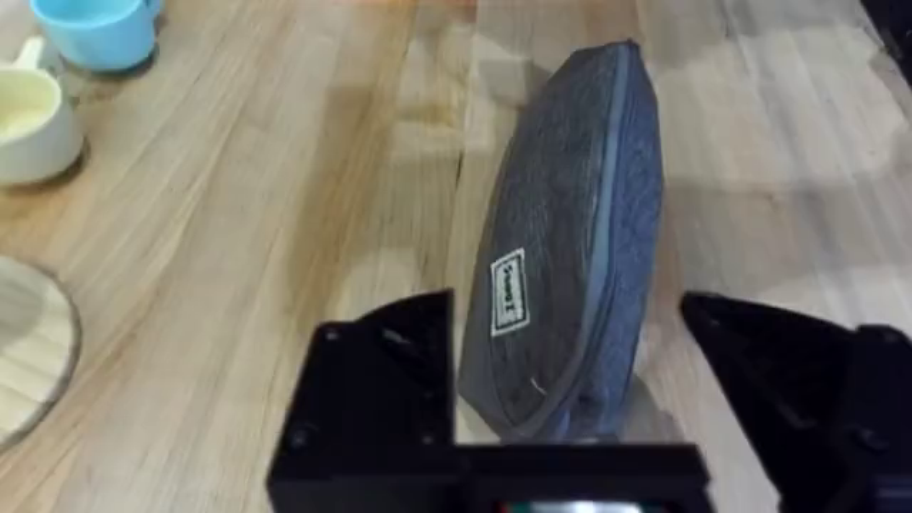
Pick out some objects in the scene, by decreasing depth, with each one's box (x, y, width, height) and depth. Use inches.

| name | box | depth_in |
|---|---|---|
| light blue cup | [30, 0, 131, 71] | 11.2 |
| white cup | [0, 37, 84, 148] | 9.7 |
| round wooden coaster | [0, 256, 80, 194] | 8.8 |

